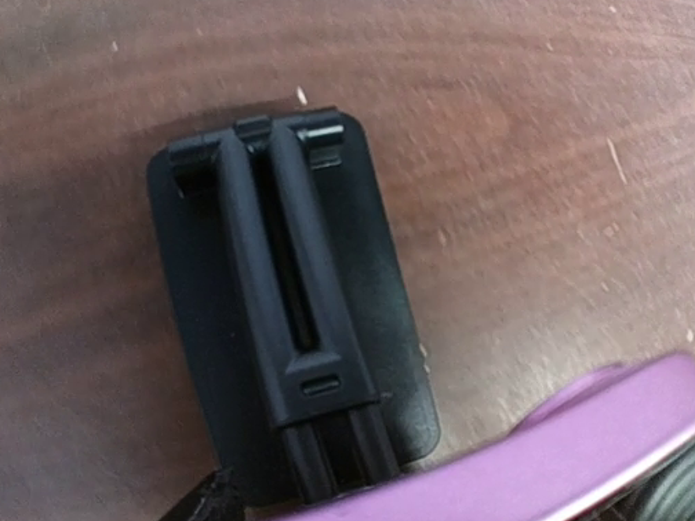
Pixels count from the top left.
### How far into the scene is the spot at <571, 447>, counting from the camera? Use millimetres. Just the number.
62

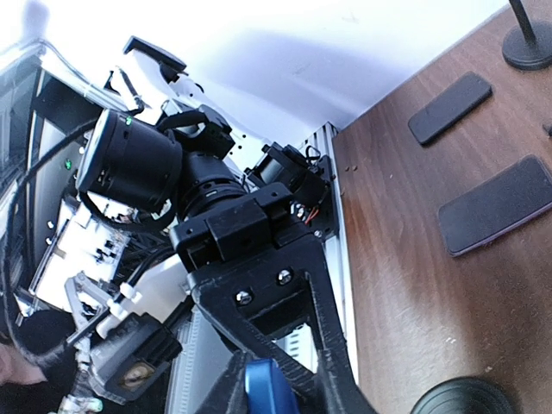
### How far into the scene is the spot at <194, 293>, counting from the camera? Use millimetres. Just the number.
125

